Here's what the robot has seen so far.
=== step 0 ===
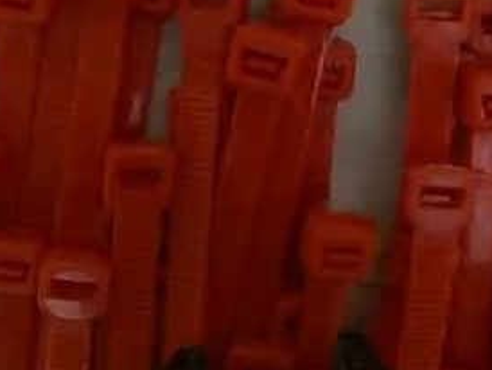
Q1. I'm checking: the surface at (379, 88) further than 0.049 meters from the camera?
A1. yes

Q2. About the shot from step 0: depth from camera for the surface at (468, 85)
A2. approx. 0.094 meters

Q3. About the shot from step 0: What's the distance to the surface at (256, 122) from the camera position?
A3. approx. 0.097 meters

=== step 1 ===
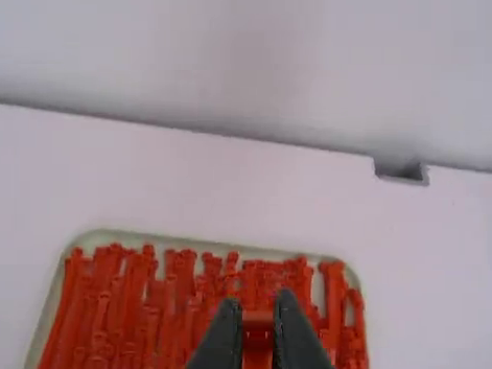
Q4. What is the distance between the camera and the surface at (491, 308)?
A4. approx. 0.394 meters

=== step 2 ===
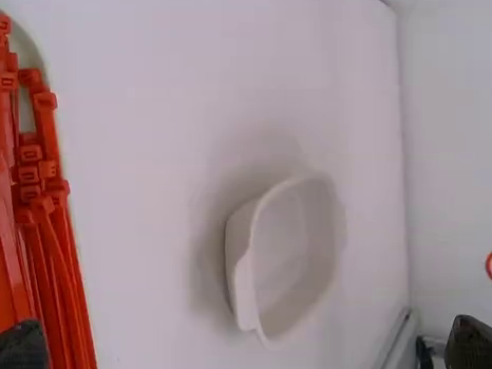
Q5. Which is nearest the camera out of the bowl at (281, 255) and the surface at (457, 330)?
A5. the surface at (457, 330)

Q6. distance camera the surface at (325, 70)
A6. approx. 0.566 meters

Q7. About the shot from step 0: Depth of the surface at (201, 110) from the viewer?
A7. approx. 0.097 meters

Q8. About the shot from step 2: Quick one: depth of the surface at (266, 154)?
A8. approx. 0.426 meters

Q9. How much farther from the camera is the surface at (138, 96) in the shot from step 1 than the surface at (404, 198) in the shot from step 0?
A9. 0.344 meters

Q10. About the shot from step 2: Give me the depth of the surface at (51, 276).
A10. approx. 0.209 meters

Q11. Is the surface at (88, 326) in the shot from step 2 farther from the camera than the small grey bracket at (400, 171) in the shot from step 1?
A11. no

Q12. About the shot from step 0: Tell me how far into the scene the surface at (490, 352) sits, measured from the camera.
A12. approx. 0.105 meters

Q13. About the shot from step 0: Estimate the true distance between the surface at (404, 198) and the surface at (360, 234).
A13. approx. 0.008 meters

